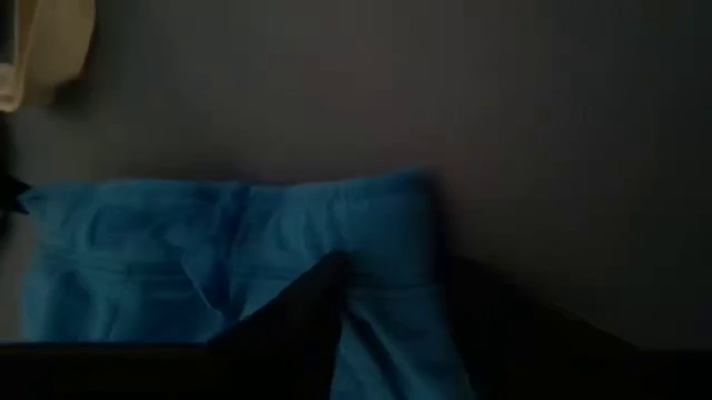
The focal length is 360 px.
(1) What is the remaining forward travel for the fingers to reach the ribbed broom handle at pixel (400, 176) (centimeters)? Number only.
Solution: no ribbed broom handle visible
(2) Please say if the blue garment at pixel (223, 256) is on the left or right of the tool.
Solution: left
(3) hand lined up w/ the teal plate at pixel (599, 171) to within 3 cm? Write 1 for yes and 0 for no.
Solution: not visible
